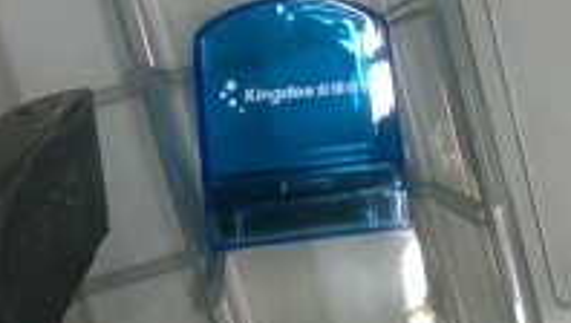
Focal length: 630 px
What's the as-the-crow-flies distance from point 390,292 to point 410,275 in mm?
8
Work out how far point 393,154 is from the blue clip located at 301,122. Give it in mm.
24
At what distance from the camera does point 183,304 appear in mm?
175
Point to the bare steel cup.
not in this picture
